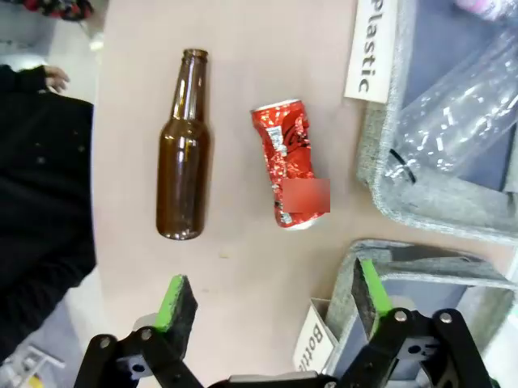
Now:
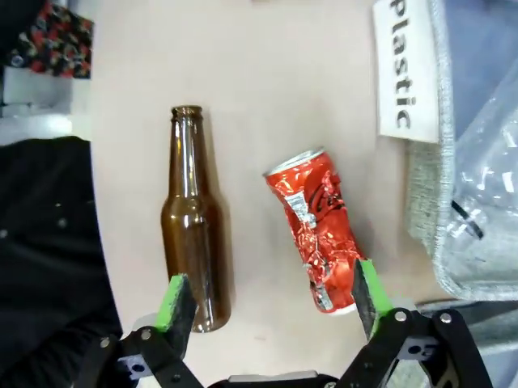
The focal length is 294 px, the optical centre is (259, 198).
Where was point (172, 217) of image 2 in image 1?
[169, 137]
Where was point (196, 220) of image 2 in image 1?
[189, 142]
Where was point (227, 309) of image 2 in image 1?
[203, 222]
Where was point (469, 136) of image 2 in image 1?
[414, 106]
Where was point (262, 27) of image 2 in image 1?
out of view
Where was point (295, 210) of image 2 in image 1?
[272, 140]
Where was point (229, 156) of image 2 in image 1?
[221, 95]
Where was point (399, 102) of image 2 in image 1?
[363, 72]
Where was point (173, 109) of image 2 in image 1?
[185, 50]
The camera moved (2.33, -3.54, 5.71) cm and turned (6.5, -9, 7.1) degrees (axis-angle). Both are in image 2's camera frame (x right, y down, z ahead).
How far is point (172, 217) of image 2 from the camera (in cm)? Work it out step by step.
In image 1: (169, 137)
Lens distortion: small
Without the rotation = (169, 137) rotated by (-6.5, 9, -7.1) degrees = (214, 181)
Disparity in x = 214 - 172 = 42 px
Pixels from centre = 214 - 259 = -45 px
Depth = (focal length · move right - pixels from centre · move ahead) / disparity = (294 · 2.33 - (-45) · 5.71) / 42 = (685.02 - (-256.95)) / 42 = 941.97 / 42 = 22.4 cm
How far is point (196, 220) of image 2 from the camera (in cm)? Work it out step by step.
In image 1: (189, 142)
Lens distortion: small
Without the rotation = (189, 142) rotated by (-6.5, 9, -7.1) degrees = (233, 183)
Disparity in x = 233 - 196 = 37 px
Pixels from centre = 233 - 259 = -26 px
Depth = (focal length · move right - pixels from centre · move ahead) / disparity = (294 · 2.33 - (-26) · 5.71) / 37 = (685.02 - (-148.46)) / 37 = 833.48 / 37 = 22.5 cm
